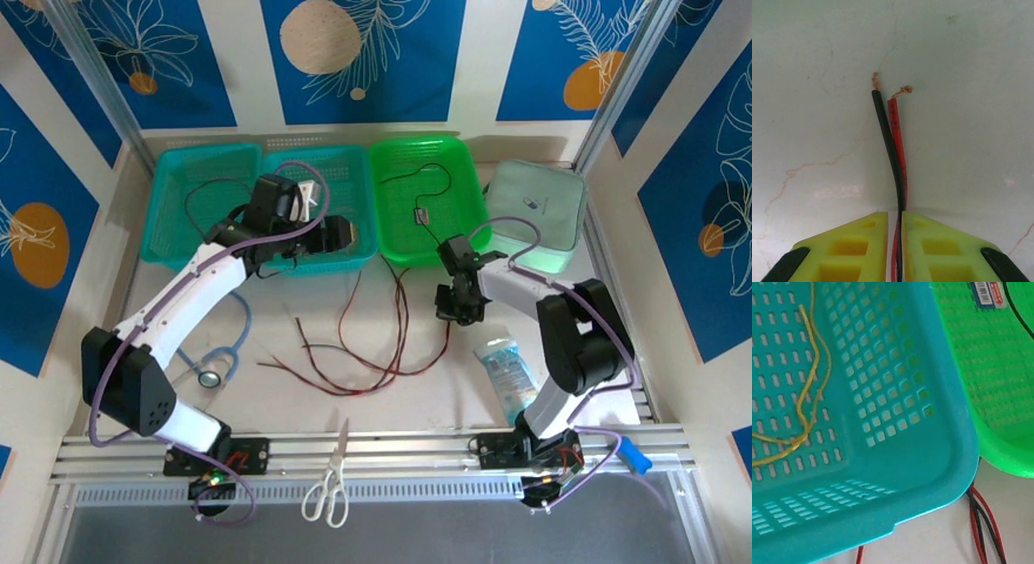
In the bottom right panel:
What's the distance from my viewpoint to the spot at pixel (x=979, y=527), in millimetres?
333
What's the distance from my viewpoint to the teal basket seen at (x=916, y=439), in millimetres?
258
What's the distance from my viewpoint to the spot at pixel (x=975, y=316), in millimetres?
385
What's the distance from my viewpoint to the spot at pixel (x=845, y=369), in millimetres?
314
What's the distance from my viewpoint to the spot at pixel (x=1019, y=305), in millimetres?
407
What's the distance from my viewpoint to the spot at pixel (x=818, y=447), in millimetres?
306
